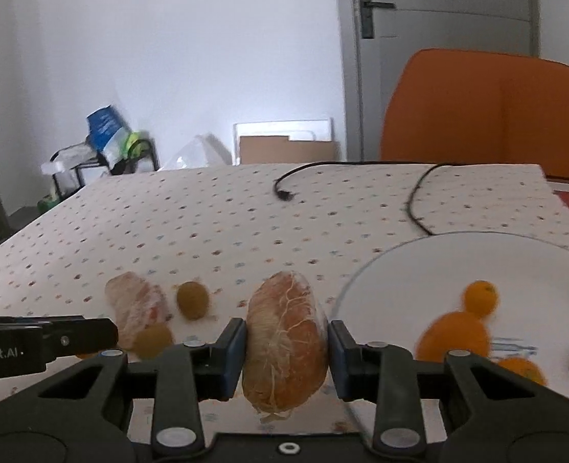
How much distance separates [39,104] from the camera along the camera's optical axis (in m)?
1.929

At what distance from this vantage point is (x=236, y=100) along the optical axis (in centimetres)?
170.9

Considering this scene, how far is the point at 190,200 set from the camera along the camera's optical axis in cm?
45.7

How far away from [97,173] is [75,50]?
728mm

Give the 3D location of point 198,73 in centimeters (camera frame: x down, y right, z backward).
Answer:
(-75.0, -41.1, -167.8)

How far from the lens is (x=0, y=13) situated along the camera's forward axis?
1645 millimetres

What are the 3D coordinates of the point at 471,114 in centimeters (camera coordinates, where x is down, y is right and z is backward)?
(-20.9, 33.1, -60.1)

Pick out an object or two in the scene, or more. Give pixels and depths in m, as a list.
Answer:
- plate [534, 256]: 0.233 m

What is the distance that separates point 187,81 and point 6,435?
1876mm

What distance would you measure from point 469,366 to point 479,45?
1.677 metres

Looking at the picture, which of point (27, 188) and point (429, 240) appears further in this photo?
point (27, 188)

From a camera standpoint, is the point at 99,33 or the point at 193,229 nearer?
the point at 193,229

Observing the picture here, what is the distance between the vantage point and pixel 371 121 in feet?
5.255

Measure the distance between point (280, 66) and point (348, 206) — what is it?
54.62 inches

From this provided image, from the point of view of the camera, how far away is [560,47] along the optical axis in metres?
1.054

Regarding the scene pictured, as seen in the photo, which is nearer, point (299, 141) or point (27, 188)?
point (299, 141)

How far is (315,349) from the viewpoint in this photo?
0.391 ft

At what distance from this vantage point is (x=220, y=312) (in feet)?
0.884
